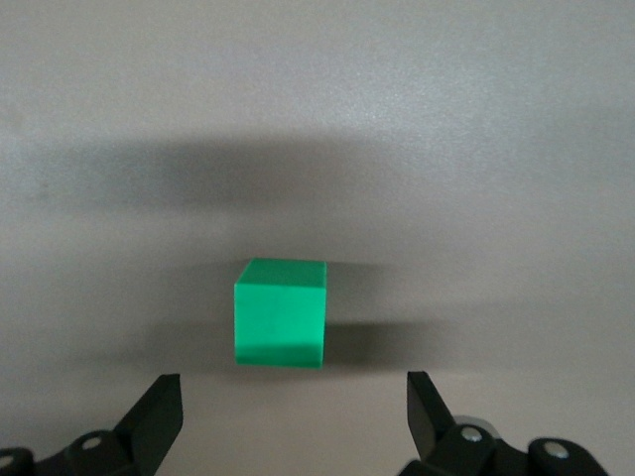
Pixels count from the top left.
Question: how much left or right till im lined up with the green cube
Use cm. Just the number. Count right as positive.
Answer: -0.4

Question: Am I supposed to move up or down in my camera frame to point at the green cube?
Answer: up

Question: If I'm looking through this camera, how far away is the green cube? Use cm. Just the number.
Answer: 15.0

